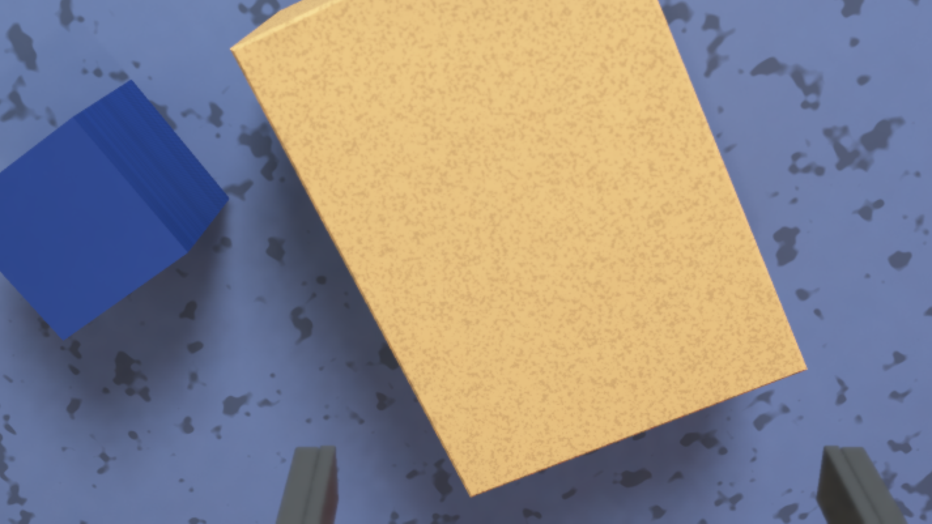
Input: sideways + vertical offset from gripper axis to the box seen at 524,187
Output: 0.3 cm to the left and 0.6 cm up
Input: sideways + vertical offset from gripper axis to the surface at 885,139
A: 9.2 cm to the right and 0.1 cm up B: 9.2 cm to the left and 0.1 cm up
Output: A
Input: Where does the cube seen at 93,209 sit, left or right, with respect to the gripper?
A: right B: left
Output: B
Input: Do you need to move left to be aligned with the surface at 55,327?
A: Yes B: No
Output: A
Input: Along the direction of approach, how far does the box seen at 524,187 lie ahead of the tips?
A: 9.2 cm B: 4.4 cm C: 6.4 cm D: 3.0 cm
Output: A
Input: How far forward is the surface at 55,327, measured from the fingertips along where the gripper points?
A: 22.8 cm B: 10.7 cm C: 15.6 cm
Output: B
